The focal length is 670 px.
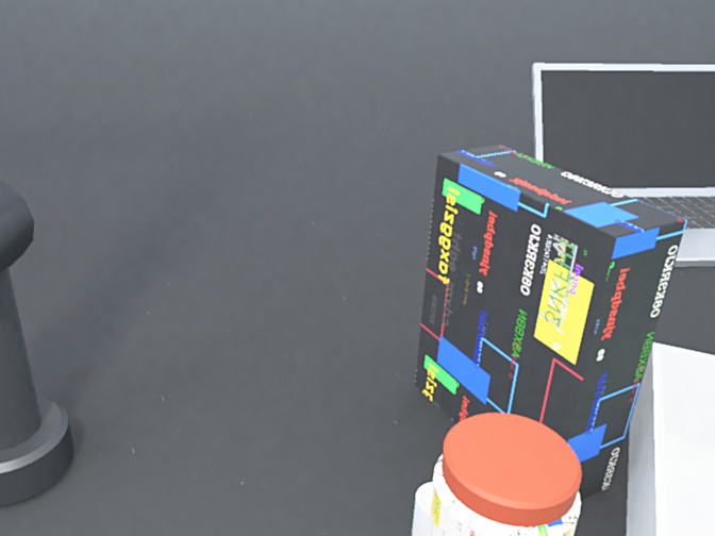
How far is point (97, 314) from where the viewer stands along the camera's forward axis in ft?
2.094

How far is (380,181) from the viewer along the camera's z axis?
1012 mm

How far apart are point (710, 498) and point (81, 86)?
148.6 cm

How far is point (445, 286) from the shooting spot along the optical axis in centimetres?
49.4

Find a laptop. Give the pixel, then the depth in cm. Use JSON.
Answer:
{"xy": [664, 152], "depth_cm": 97.0}

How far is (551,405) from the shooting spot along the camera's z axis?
1.377ft

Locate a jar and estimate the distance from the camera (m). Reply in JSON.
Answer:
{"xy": [504, 480], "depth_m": 0.302}

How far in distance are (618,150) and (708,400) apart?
1.797ft

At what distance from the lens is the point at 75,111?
51.86 inches

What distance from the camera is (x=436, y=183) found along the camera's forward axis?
478mm

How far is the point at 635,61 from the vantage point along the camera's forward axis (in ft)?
6.816

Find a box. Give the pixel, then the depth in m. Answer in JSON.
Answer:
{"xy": [542, 299], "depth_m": 0.408}

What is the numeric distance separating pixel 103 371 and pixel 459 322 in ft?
0.988

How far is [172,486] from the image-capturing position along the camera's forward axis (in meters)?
0.447

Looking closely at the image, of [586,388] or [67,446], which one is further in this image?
[67,446]

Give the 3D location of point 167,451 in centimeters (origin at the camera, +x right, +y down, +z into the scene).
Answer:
(-13.7, 13.3, 47.7)

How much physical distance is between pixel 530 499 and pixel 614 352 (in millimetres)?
139

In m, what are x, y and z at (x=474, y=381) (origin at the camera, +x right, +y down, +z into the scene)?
(0.084, 0.082, 0.486)
